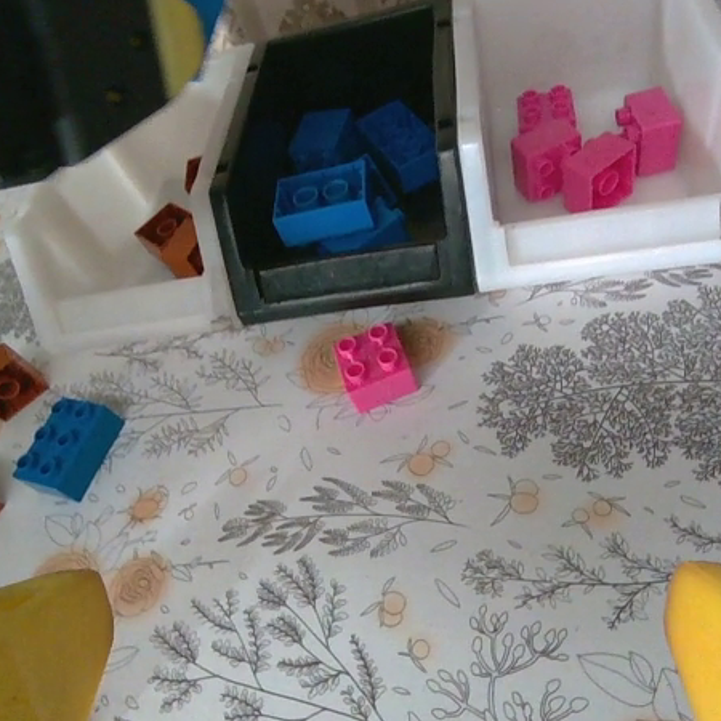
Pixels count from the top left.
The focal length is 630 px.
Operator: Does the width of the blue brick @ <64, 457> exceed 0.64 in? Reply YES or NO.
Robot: YES
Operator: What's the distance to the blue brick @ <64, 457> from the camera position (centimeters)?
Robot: About 31.1 cm
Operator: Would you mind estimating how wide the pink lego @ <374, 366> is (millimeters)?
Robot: About 30 mm
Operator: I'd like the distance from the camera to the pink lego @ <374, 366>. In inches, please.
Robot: About 11.4 in
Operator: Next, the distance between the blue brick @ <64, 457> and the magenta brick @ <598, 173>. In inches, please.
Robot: About 11.8 in
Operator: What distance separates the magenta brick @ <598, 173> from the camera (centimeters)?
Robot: About 30.5 cm
